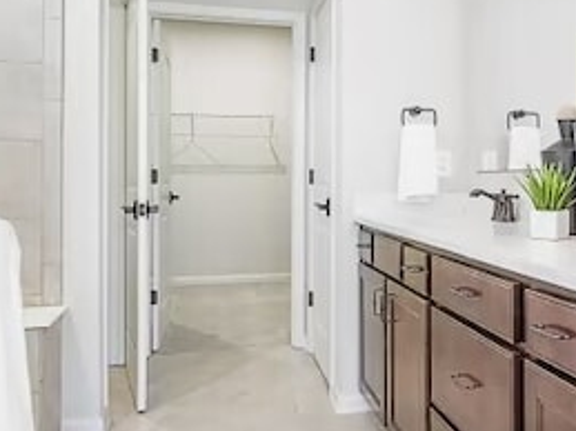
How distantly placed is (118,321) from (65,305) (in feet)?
3.33

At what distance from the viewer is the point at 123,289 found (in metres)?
4.19

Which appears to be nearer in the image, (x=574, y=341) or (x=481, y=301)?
(x=574, y=341)

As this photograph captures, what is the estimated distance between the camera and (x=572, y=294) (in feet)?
3.97

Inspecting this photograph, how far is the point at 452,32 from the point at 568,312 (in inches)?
89.5

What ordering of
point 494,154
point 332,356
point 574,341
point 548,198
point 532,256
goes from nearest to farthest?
1. point 574,341
2. point 532,256
3. point 548,198
4. point 494,154
5. point 332,356

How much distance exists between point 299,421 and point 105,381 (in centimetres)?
82

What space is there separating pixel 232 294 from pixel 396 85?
363 centimetres

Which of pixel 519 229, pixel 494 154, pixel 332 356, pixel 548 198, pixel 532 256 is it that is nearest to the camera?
pixel 532 256

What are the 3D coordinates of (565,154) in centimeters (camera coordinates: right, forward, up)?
(84, 201, 18)

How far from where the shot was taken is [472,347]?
5.59 ft

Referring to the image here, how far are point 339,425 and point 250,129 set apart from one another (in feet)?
14.5

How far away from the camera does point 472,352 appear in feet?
5.59

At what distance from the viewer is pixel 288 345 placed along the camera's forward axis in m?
4.49

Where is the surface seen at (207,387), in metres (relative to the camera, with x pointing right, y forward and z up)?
(-0.36, 3.69, -0.85)

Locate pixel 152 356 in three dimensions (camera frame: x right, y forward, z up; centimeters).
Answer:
(-74, 436, -81)

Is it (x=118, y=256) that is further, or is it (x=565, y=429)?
(x=118, y=256)

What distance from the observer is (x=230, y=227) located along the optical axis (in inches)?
280

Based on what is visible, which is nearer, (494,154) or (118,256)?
(494,154)

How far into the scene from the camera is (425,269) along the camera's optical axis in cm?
210

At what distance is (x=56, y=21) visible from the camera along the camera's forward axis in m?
3.11

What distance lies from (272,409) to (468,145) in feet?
4.89

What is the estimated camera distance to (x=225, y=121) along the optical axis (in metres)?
7.04
